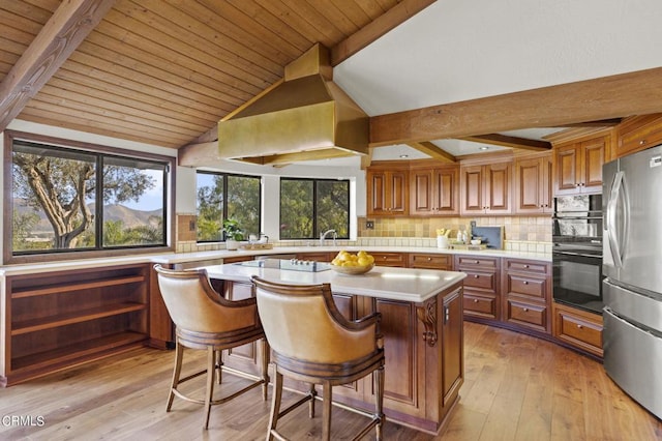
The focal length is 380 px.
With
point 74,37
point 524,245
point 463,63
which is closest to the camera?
point 74,37

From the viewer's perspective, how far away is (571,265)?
12.3 ft

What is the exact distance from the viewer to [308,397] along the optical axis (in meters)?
2.45

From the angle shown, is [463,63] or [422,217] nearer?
[463,63]

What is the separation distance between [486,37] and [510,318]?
3.22 metres

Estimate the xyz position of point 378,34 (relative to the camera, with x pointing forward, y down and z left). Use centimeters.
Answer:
(305, -151, -38)

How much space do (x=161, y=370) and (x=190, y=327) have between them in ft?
4.15

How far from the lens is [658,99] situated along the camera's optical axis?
2.31m

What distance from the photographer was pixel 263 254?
4727mm

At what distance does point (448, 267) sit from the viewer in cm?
500

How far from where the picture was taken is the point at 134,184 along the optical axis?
4227 mm

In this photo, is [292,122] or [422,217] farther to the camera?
[422,217]

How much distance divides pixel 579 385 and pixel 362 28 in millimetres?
3388

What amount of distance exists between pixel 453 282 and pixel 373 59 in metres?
1.90

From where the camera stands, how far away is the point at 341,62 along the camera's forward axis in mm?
3293

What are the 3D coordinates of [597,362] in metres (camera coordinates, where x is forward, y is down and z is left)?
(3.45, 1.31, -2.45)

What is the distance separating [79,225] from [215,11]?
2.52 m

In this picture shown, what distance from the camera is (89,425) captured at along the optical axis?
2.39 metres

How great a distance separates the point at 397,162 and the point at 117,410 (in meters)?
4.55

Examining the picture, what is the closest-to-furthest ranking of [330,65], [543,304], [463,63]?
[463,63], [330,65], [543,304]

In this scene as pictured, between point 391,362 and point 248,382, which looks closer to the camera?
point 391,362

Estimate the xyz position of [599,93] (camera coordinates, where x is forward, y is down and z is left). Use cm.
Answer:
(247, -83, -177)

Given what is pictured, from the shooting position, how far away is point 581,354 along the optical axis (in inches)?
144
